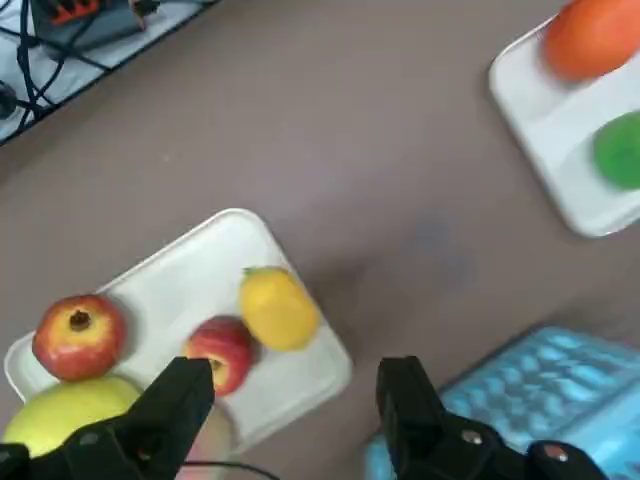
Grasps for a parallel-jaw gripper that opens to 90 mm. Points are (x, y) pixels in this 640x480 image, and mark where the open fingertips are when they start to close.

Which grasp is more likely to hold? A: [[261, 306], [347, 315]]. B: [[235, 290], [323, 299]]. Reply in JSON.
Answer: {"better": "B", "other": "finger_hits_object"}

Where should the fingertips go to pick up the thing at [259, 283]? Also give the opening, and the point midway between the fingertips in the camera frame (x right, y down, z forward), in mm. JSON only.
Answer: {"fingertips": [[252, 335], [299, 273]], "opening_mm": 76, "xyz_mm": [-46, 59, 375]}

